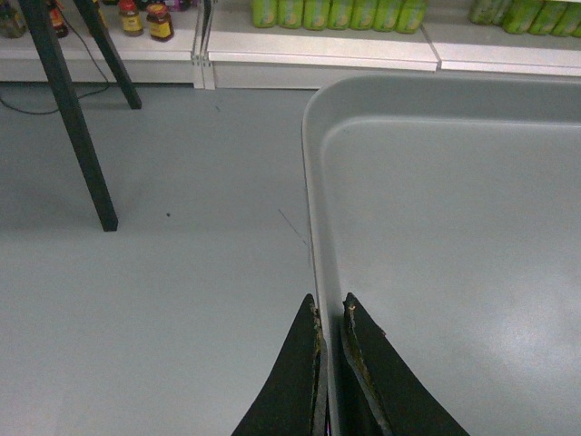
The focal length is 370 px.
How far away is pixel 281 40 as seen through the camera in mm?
1395

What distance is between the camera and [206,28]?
1446mm

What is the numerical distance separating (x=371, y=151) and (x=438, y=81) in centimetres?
4.2

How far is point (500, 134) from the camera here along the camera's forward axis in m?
0.153

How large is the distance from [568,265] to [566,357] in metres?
0.038

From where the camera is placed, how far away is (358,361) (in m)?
0.075

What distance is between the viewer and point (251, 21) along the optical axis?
57.52 inches

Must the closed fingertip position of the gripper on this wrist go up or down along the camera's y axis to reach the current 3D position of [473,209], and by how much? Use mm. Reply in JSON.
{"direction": "up", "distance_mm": 28}

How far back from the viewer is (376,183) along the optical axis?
0.133m

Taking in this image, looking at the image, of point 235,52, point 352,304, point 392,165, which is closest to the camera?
point 352,304

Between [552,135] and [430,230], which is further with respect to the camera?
[552,135]

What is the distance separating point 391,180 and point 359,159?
1.5 cm

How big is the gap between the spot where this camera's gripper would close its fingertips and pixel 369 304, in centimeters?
1.3

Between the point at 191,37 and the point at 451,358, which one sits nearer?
the point at 451,358

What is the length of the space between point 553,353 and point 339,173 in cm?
8.8

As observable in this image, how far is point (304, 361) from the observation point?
7.2 cm

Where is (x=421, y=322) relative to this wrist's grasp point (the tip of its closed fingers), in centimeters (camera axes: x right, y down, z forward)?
(2.6, 0.5, 0.3)

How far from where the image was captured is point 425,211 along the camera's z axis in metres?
0.127

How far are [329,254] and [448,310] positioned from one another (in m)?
0.038

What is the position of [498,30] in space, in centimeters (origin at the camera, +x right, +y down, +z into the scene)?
(87.3, -85.0, 158.3)

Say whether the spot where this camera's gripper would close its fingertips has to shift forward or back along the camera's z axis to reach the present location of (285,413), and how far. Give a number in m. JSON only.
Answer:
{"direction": "back", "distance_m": 0.039}

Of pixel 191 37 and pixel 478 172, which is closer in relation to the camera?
pixel 478 172

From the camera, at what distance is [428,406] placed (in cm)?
6.3

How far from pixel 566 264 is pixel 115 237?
110.9cm

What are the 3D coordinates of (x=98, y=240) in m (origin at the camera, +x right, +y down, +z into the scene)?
(-0.570, 0.042, 1.045)

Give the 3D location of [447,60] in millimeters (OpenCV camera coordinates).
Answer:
(574, -638, 1406)

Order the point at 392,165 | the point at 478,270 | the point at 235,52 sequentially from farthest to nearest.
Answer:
1. the point at 235,52
2. the point at 392,165
3. the point at 478,270
